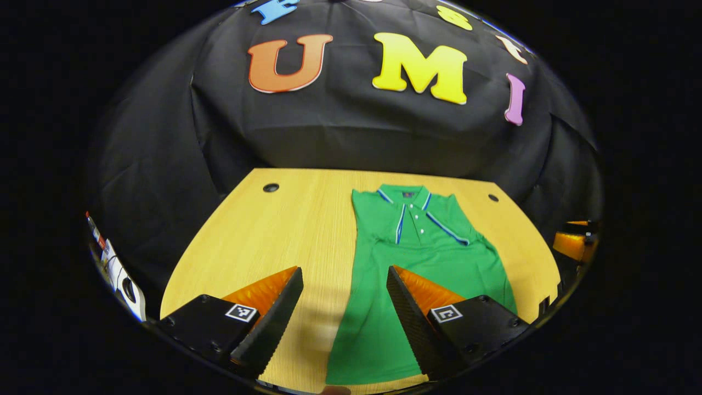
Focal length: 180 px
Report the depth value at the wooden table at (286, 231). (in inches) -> Estimated at 14.8 in.
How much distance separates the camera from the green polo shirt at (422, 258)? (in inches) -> Close to 12.7 in.
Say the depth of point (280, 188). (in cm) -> I'd estimate 52.9 cm.
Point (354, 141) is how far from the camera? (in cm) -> Maybe 58.6 cm.
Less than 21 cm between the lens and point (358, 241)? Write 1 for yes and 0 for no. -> 0
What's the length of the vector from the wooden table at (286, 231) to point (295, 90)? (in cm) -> approx 51.1 cm
